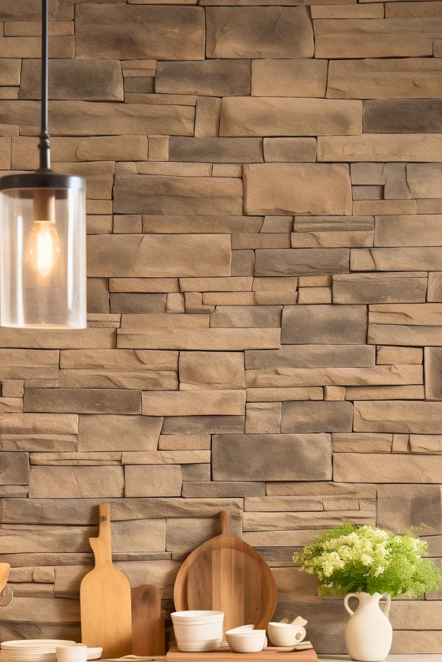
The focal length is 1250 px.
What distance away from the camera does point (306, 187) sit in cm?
430

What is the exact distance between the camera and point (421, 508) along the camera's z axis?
424cm

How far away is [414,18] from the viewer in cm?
436

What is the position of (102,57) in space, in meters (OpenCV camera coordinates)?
(-0.41, -0.93, 4.30)

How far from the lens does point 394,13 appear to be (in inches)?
171

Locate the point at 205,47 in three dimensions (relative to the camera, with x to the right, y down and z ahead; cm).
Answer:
(-5, -97, 432)

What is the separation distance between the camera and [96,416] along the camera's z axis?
13.8 ft

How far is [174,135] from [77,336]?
2.50 feet

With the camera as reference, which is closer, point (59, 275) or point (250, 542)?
point (59, 275)

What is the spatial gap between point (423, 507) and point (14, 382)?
144 cm

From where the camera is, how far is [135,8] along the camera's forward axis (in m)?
4.32

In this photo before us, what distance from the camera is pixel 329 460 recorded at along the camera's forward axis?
4.23 meters

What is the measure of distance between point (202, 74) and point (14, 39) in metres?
0.65

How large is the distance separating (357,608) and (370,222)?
1298mm

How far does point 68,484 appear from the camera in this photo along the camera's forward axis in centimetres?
418

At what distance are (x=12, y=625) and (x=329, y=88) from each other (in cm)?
211

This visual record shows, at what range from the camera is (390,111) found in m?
4.34

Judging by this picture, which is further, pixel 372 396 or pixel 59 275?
pixel 372 396

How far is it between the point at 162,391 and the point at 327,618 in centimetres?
94

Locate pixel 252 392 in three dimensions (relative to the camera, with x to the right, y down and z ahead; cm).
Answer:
(11, 21, 424)
